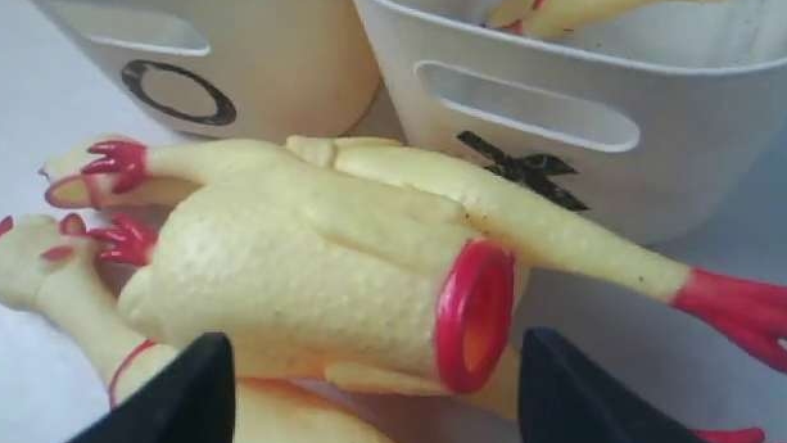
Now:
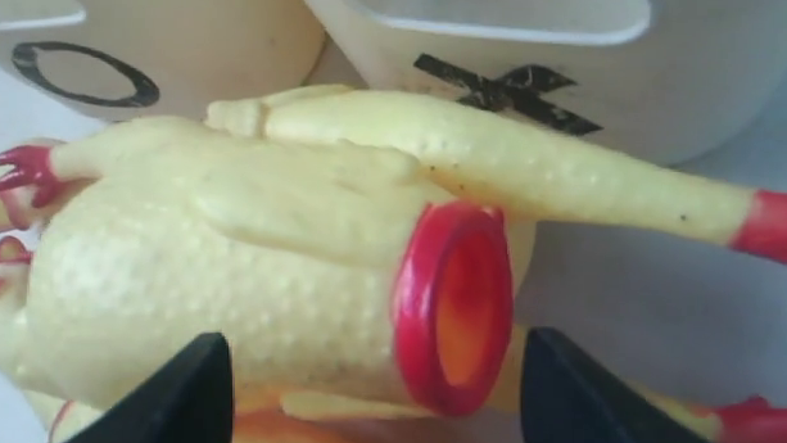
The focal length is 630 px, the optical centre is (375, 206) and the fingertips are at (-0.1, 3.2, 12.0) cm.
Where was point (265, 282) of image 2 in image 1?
[348, 274]
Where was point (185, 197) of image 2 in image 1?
[294, 205]
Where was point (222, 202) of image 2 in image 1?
[326, 213]
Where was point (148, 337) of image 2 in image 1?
[256, 300]
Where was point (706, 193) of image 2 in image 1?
[660, 266]
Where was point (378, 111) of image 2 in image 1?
[430, 166]
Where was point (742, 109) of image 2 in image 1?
[694, 214]
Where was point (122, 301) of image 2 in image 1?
[240, 272]
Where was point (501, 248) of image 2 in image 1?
[510, 281]
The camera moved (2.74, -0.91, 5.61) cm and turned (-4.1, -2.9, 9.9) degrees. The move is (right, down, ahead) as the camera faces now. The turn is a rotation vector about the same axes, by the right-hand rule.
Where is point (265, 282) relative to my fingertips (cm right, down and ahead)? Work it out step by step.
Match in image 1: (348, 274)
Lens distortion: small
Without the rotation = (348, 274) rotated by (4.1, 2.9, -9.9) degrees = (388, 230)
Shift in x = 388 - 265 = 123 px
Pixels from centre = 388 - 375 = 13 px
Depth = (focal length * move right - pixels from centre * move ahead) / shift = (630 * 2.74 - 13 * 5.61) / 123 = (1726.2 - 72.93) / 123 = 1653.27 / 123 = 13.4 cm
Right of the camera = (x - centre x) * depth / focal length = (265 - 375) * 13.4 / 630 = -2.3 cm
Down from the camera = (y - centre y) * depth / focal length = (282 - 206) * 13.4 / 630 = 1.6 cm
Offset = (right, down, depth) - fingertips = (-2.3, 1.6, 13.4) - (-0.1, 3.2, 12.0) = (-2.2, -1.6, 1.4) cm
Between the fingers? no
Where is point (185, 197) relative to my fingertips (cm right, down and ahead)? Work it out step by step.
Match in image 1: (294, 205)
Lens distortion: small
Without the rotation = (294, 205) rotated by (4.1, 2.9, -9.9) degrees = (323, 171)
Shift in x = 323 - 185 = 138 px
Pixels from centre = 323 - 375 = -52 px
Depth = (focal length * move right - pixels from centre * move ahead) / shift = (630 * 2.74 - (-52) * 5.61) / 138 = (1726.2 - (-291.72)) / 138 = 2017.92 / 138 = 14.6 cm
Right of the camera = (x - centre x) * depth / focal length = (185 - 375) * 14.6 / 630 = -4.4 cm
Down from the camera = (y - centre y) * depth / focal length = (197 - 206) * 14.6 / 630 = -0.2 cm
Offset = (right, down, depth) - fingertips = (-4.4, -0.2, 14.6) - (-0.1, 3.2, 12.0) = (-4.3, -3.4, 2.6) cm
Between the fingers? no
